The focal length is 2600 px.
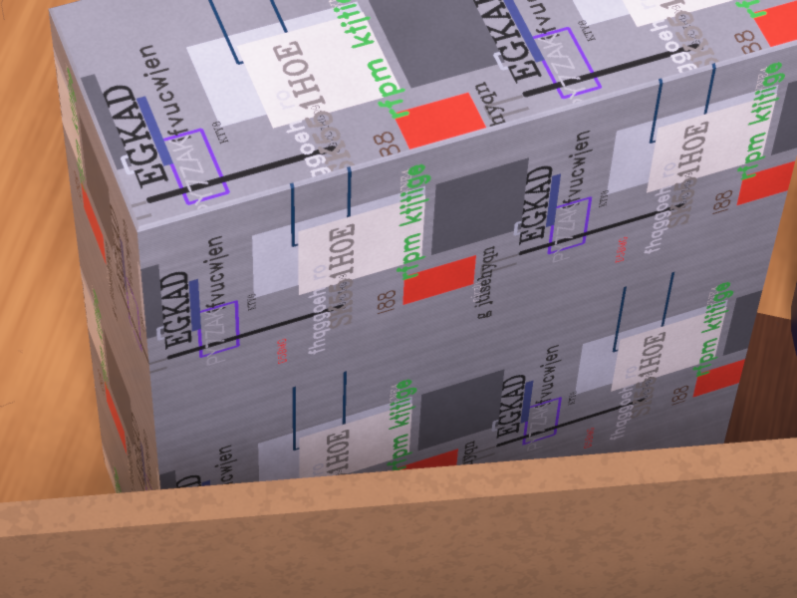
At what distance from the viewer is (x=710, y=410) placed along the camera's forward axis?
0.706 metres

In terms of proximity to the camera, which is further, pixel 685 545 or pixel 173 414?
pixel 173 414

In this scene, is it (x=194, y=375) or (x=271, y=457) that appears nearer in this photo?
(x=194, y=375)

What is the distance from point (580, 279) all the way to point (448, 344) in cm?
3.5

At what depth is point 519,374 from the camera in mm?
653

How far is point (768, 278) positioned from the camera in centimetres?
78.5

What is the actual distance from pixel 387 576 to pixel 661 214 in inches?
4.52

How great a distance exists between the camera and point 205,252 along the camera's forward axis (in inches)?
22.07

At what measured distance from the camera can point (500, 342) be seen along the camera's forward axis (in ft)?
2.089

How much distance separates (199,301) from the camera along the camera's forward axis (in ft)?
1.885

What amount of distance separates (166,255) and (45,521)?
6.3 cm

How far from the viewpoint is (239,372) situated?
60.4 cm

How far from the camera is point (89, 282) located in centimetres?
65.3

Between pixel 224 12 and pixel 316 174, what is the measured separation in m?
0.050

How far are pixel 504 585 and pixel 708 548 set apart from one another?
0.046 m

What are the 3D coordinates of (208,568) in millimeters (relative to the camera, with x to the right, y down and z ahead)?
(-40, 57, 554)

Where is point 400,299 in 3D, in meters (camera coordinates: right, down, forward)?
(0.001, 0.000, 0.604)

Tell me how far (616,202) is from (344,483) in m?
0.107

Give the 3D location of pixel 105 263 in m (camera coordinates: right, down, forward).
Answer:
(-0.069, -0.008, 0.612)

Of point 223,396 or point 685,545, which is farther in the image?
point 223,396

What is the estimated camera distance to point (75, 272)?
779 mm
